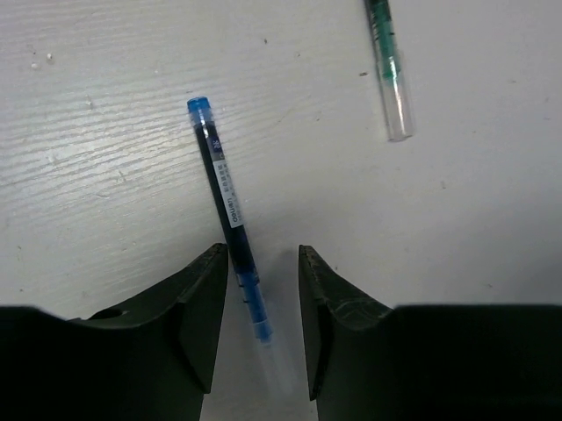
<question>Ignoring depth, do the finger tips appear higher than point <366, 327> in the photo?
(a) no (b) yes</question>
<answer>b</answer>
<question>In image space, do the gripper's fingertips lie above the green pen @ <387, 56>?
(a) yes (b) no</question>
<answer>b</answer>
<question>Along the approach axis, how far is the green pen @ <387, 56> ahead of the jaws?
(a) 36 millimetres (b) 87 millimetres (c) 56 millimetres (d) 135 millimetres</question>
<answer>b</answer>
